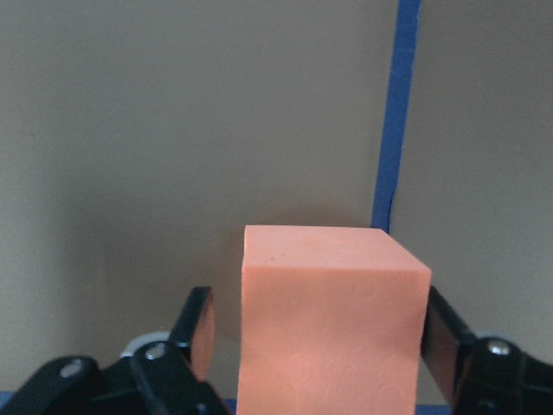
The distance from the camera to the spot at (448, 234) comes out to 0.188 m.
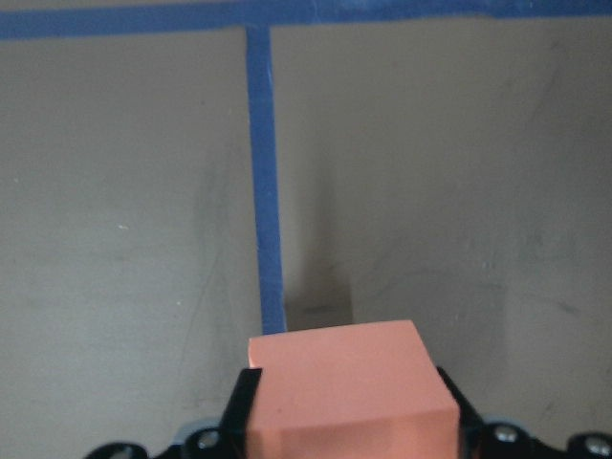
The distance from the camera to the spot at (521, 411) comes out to 0.206 m.
